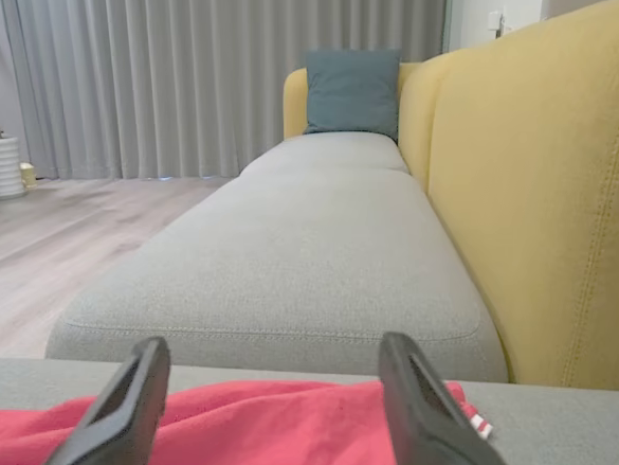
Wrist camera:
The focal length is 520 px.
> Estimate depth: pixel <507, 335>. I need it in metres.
0.617
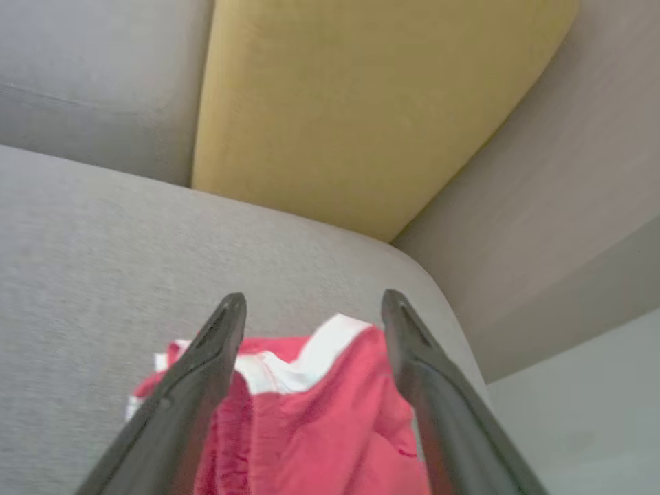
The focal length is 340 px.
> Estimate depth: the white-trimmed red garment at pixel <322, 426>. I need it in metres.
0.155
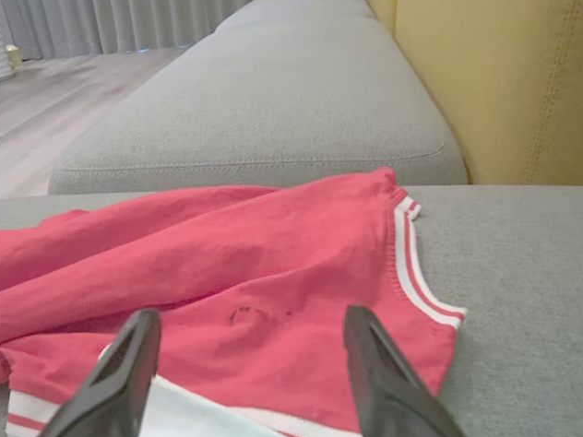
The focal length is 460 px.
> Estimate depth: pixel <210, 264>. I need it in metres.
0.242
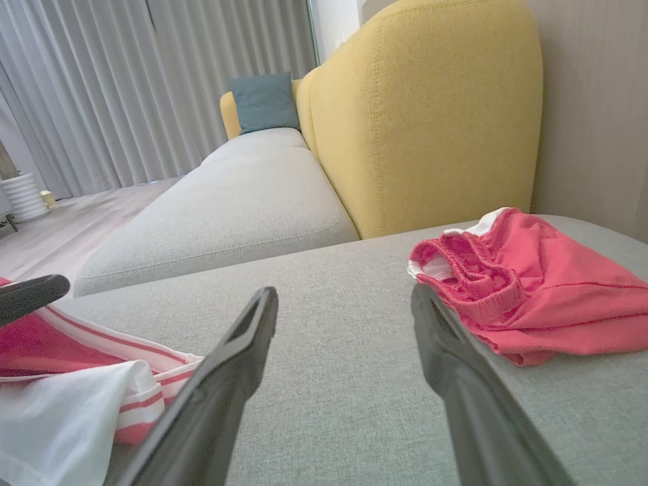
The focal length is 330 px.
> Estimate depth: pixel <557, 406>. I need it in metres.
0.180
